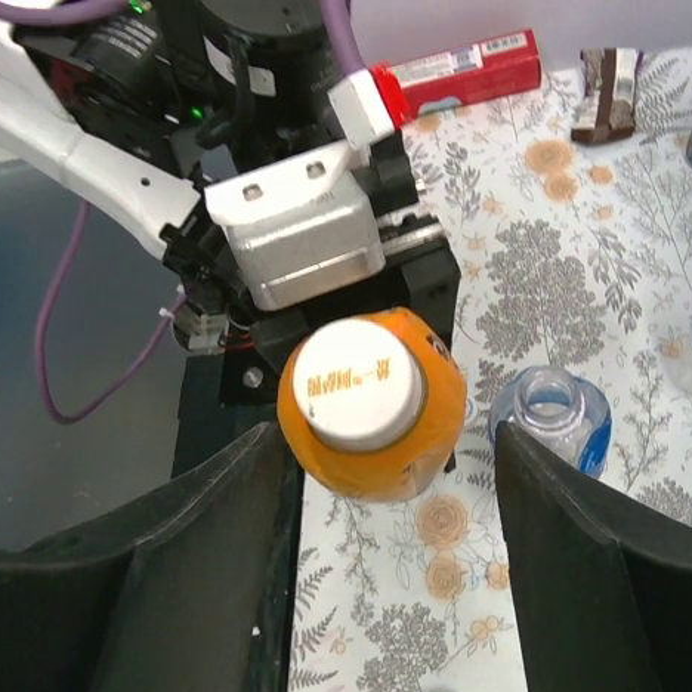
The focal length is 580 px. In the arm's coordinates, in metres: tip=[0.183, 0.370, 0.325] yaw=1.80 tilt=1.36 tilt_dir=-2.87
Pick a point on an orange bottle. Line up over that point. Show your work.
Orange bottle: pixel (373, 388)
Going straight down, the gripper lands at: (387, 436)
Offset right in the image ≈ 0.002 m
Offset up in the image ≈ 0.005 m
Image right, in the arm's axes = (cos(yaw), sin(yaw)) = (cos(1.80), sin(1.80)) = (-0.227, 0.974)
Image up, in the arm's axes = (-sin(yaw), cos(yaw)) = (-0.974, -0.227)
Move = offset right × image right + offset up × image up = 0.002 × (-0.227, 0.974) + 0.005 × (-0.974, -0.227) = (-0.005, 0.001) m
Goal = tip + move = (0.183, 0.370) + (-0.005, 0.001) = (0.178, 0.371) m
Distance to move = √((-0.005)² + 0.001²) = 0.005 m
Lined up already (within 0.02 m)? 0.005 < 0.02, so yes
